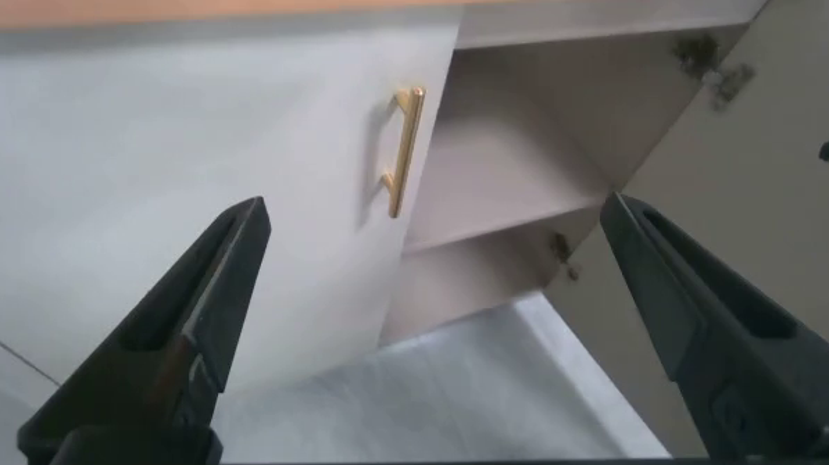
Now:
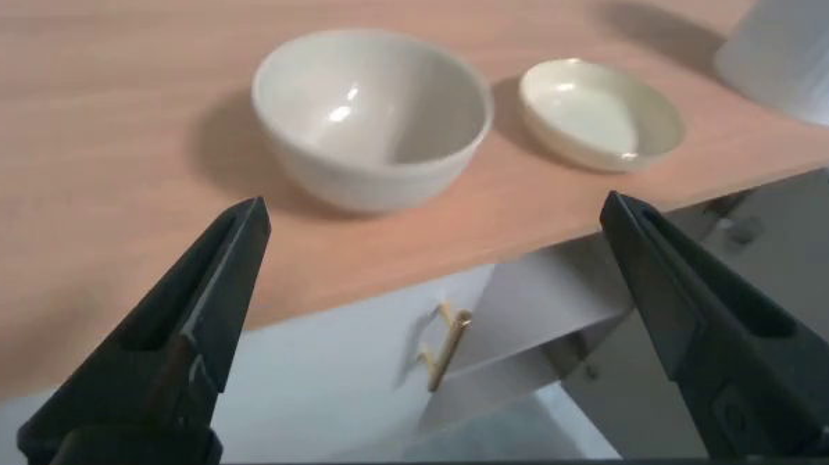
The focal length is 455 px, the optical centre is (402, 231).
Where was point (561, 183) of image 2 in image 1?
out of view
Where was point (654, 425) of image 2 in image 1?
[633, 319]
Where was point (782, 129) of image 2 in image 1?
out of view
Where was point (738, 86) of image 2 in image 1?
out of view
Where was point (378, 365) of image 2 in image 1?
[333, 179]
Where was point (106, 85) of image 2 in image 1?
out of view
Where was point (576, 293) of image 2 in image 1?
[558, 181]
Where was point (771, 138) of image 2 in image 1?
out of view
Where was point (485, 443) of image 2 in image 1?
[464, 351]
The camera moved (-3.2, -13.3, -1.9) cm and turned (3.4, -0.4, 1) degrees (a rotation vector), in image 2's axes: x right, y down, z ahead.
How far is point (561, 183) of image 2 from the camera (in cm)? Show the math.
In image 1: out of view, so can't triangulate
Depth by eye ≈ 31.4 cm
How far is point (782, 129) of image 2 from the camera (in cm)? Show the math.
In image 1: out of view, so can't triangulate
Depth by eye ≈ 41.6 cm
